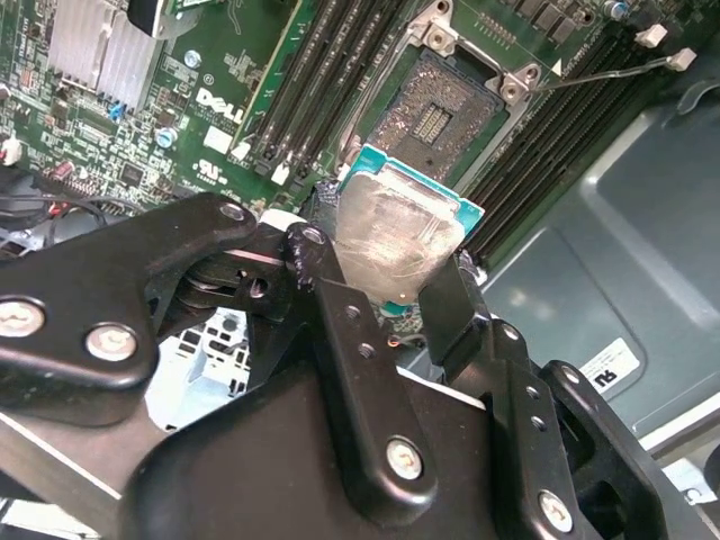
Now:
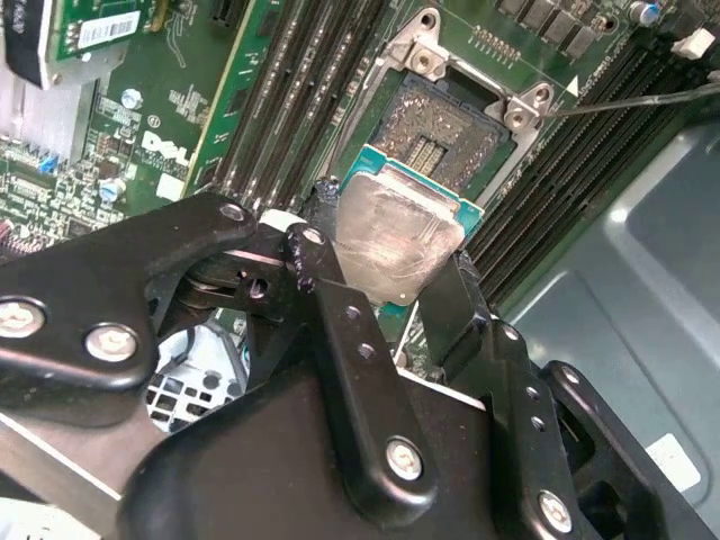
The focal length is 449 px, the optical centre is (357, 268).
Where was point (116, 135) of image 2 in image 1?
[175, 90]
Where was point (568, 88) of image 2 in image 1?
[553, 69]
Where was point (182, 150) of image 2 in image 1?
[230, 106]
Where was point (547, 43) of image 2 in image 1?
[537, 30]
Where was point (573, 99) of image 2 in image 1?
[556, 78]
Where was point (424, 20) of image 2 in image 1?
[440, 6]
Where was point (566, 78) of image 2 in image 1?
[551, 60]
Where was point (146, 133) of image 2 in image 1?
[201, 89]
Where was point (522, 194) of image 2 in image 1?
[512, 158]
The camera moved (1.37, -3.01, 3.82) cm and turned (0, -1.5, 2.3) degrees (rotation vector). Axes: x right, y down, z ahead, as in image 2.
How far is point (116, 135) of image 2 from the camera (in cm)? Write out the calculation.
Match in image 1: (175, 90)
Lens distortion: small
With the camera's turn undone = (175, 90) rotated by (0, 1.5, -2.3) degrees = (182, 99)
Shift in x = 182 - 116 = 66 px
Pixels from centre = 182 - 357 = -175 px
Depth = (focal length · move right - pixels from centre · move ahead) / shift = (449 · 1.37 - (-175) · 3.82) / 66 = (615.13 - (-668.5)) / 66 = 1283.63 / 66 = 19.4 cm
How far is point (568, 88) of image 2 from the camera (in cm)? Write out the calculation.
Match in image 1: (553, 69)
Lens distortion: small
With the camera's turn undone = (553, 69) rotated by (0, 1.5, -2.3) degrees = (559, 59)
Shift in y = 59 - 88 = -29 px
Pixels from centre = 59 - 268 = -209 px
Depth = (focal length · move down - pixels from centre · move ahead) / shift = (449 · (-3.01) - (-209) · 3.82) / (-29) = (-1351.49 - (-798.38)) / (-29) = -553.11 / (-29) = 19.1 cm
